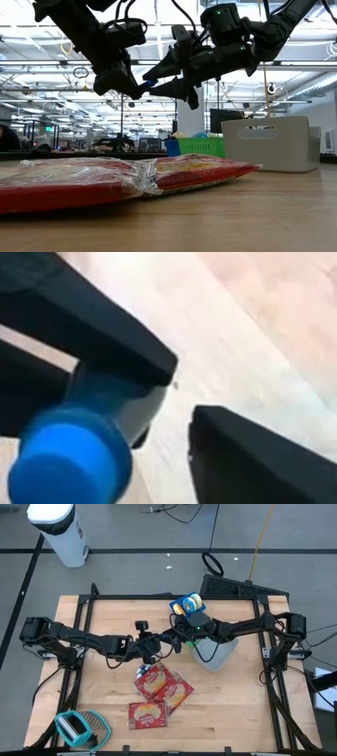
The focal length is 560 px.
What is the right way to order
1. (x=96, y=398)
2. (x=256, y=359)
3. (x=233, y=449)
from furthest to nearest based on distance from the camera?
(x=256, y=359), (x=96, y=398), (x=233, y=449)

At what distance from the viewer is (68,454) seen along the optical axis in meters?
0.086

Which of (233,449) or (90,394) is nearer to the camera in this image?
(233,449)

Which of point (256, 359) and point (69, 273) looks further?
point (256, 359)

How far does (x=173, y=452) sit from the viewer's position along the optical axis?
296 mm

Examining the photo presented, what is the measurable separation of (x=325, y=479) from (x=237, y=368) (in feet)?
0.777

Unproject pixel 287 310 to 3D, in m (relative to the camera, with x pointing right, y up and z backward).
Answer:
(0.064, 0.038, -0.330)

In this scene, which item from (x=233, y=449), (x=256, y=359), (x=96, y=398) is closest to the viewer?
(x=233, y=449)

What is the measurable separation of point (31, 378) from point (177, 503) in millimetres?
159

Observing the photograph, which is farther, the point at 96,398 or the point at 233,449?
the point at 96,398

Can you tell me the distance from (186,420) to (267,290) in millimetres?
96

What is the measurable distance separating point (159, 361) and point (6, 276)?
1.50 inches

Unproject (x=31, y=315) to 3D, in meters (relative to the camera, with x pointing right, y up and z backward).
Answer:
(-0.029, 0.013, -0.116)

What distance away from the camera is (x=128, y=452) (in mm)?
96

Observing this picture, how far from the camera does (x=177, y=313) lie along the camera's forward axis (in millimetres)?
359

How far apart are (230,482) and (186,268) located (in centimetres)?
30.4

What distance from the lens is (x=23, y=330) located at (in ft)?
0.387

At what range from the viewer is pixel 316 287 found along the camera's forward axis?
332mm

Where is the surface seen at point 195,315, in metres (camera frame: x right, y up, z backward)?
(0.015, 0.039, -0.351)

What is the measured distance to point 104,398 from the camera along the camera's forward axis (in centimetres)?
11.8

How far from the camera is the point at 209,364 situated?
324 millimetres

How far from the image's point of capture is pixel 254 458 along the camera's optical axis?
8.5 centimetres

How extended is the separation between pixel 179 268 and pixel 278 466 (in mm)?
316
